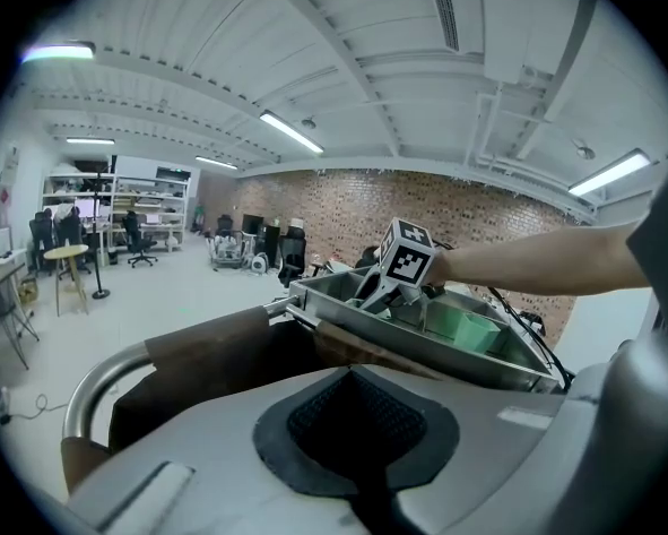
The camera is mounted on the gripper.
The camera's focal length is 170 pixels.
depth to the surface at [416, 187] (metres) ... 2.4
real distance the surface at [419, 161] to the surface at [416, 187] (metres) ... 0.4
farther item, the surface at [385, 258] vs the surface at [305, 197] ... surface at [305, 197]
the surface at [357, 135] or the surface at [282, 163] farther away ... surface at [282, 163]
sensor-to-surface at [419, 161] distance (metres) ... 2.2
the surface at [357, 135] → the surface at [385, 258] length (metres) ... 3.0
